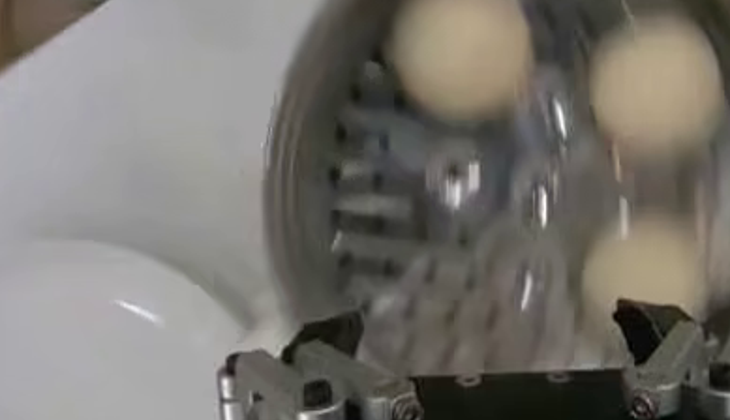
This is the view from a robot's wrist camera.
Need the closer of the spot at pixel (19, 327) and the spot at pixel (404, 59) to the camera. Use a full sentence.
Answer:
Between the spot at pixel (19, 327) and the spot at pixel (404, 59), the one that comes first in depth is the spot at pixel (404, 59).
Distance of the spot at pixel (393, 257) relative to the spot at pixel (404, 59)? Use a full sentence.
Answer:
From the spot at pixel (404, 59) to the spot at pixel (393, 257) it is 11.0 cm.
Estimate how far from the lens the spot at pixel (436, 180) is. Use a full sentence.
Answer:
The camera depth at the spot at pixel (436, 180) is 34.6 cm.
